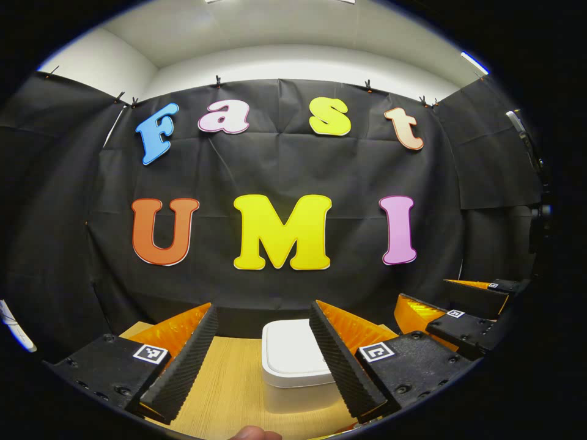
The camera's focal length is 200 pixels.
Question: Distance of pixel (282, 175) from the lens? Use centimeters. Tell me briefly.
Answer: 70.7 cm.

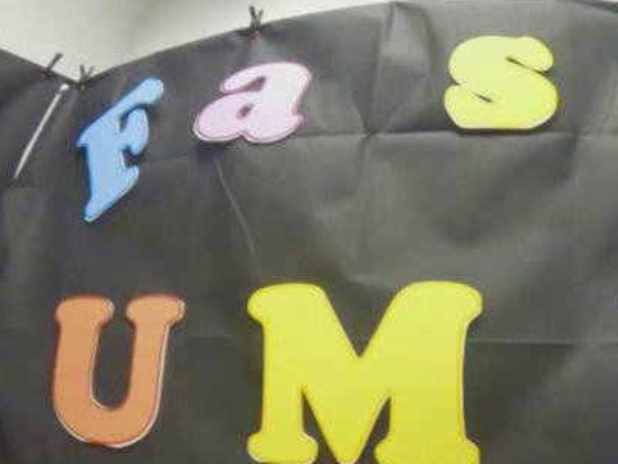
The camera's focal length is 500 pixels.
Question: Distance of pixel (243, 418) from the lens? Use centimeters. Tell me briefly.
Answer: 68.6 cm.

